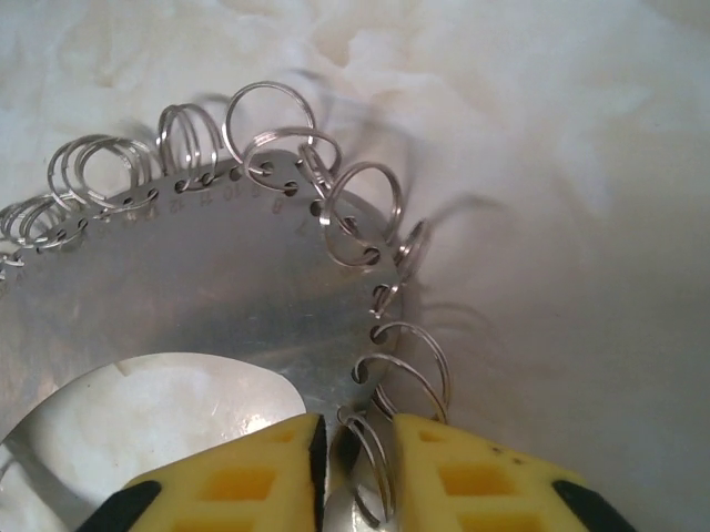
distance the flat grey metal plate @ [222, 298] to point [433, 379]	2 inches
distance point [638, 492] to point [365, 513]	2 inches
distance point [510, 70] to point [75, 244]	5 inches
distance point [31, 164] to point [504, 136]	7 inches
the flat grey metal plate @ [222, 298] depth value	5 inches
